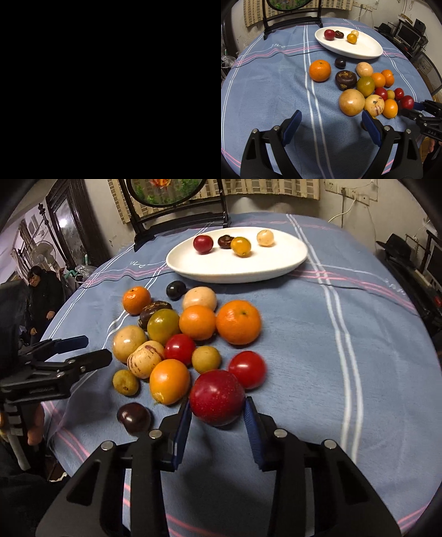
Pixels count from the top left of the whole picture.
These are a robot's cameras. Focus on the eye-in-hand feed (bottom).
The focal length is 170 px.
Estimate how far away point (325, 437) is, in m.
0.11
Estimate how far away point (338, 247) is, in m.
0.26
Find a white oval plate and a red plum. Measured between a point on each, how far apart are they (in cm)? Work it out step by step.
White oval plate: pixel (276, 261), depth ≈ 24.9 cm
Red plum: pixel (216, 397), depth ≈ 10.0 cm
Gap in the image plane ≈ 21.9 cm
Depth gap = 24.9 - 10.0 = 14.9 cm
Distance = √(gap in the image plane² + depth gap²) = √(21.9² + 14.9²) = 26.5 cm
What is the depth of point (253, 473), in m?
0.10
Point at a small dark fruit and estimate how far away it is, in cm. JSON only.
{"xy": [134, 417], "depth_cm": 12.5}
